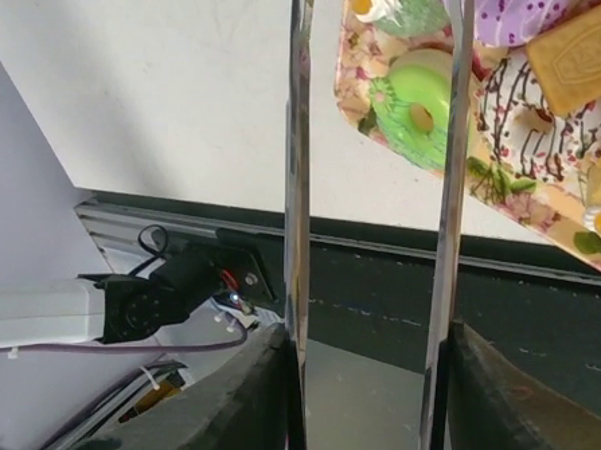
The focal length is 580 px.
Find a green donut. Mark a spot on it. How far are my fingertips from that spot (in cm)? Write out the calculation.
Where the fingertips would meet: pixel (368, 330), depth ≈ 14.9 cm
Green donut: pixel (409, 94), depth ≈ 32.3 cm
Forward = object depth - fingertip depth = 32.3 - 14.9 = 17.4 cm
Right of the fingertips ≈ 2.1 cm
Down from the fingertips ≈ -11.0 cm
Straight-line distance = √(forward² + right² + down²) = √(17.4² + 2.1² + (-11.0)²) = 20.7 cm
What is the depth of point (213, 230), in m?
0.632
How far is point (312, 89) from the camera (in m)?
0.414
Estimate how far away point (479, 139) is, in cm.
31.8
